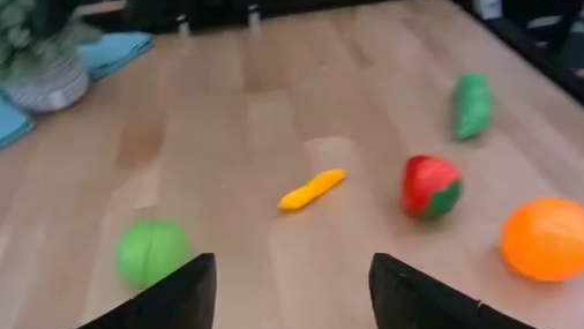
Which way is the red strawberry at [432, 184], left or right of the gripper jaws? Tell me briefly.

Going by the photo, right.

The red strawberry at [432, 184]: still ahead of the fingertips after they advance 20 centimetres in the direction they face?

nope

